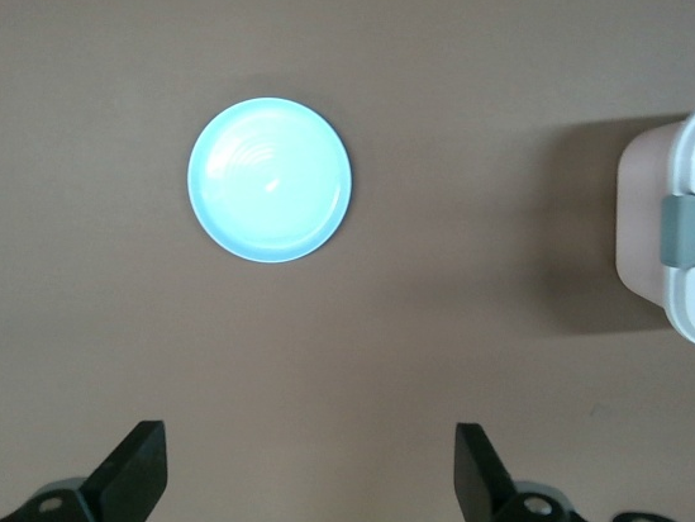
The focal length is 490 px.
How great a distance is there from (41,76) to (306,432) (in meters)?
0.53

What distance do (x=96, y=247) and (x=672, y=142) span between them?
2.028 ft

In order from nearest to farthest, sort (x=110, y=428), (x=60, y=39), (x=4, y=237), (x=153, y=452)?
(x=153, y=452) < (x=60, y=39) < (x=4, y=237) < (x=110, y=428)

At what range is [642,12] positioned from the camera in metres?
0.55

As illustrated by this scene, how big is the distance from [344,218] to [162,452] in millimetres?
450

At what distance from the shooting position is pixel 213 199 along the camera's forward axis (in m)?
0.57

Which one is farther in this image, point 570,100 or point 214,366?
point 214,366

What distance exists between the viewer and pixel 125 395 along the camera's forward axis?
618mm

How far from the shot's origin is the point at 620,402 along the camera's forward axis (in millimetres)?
633

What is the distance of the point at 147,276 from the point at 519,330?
0.46m

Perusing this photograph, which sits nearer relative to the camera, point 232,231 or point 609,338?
point 232,231

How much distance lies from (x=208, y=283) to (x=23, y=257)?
226 mm

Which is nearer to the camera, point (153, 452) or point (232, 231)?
point (153, 452)

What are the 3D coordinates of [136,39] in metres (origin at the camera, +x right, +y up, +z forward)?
(-0.238, 0.248, 0.547)

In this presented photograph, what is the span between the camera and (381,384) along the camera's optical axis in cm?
62.2

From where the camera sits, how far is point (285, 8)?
54.5 centimetres

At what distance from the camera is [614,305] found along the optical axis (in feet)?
2.00

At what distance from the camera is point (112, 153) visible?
0.57 metres

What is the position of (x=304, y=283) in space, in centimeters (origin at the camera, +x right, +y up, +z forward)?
(-5.2, -2.7, 59.8)

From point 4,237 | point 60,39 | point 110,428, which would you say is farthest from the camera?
point 110,428

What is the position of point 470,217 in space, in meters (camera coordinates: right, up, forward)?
(0.146, 0.052, 0.589)

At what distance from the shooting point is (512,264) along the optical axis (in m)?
0.60

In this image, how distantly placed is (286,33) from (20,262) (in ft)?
1.38
